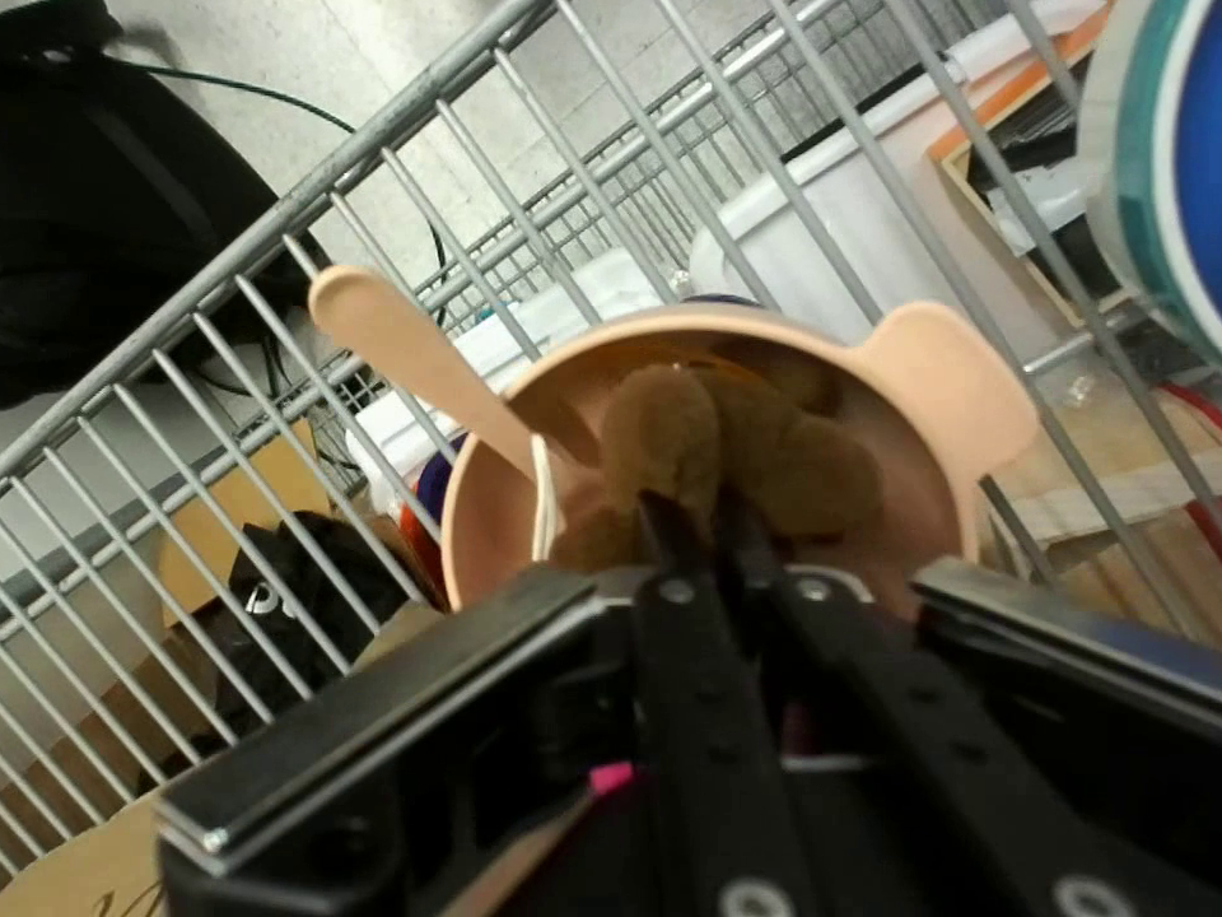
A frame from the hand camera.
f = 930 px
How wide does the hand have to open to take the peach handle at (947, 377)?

1.9 centimetres.

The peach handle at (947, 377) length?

3.7 centimetres.

